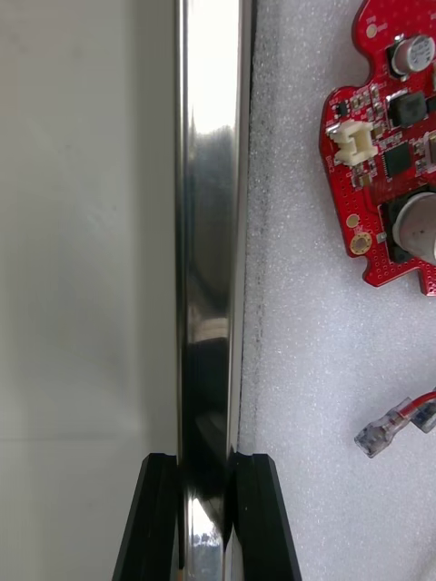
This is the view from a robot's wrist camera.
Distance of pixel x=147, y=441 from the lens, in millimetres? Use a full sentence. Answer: The range from the camera to pixel x=147, y=441 is 118 millimetres.
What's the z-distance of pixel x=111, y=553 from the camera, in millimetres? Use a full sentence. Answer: Along the camera's viewing axis, pixel x=111, y=553 is 131 millimetres out.
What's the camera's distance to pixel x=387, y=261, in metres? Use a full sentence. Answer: Pixel x=387, y=261 is at a depth of 0.10 metres.
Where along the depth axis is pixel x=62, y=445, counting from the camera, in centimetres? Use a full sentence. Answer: Pixel x=62, y=445 has a depth from the camera of 12 centimetres.
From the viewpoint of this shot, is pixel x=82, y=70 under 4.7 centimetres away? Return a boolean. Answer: false
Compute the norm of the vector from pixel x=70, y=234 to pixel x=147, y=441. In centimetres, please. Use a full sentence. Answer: Between pixel x=70, y=234 and pixel x=147, y=441, the distance is 7 centimetres.
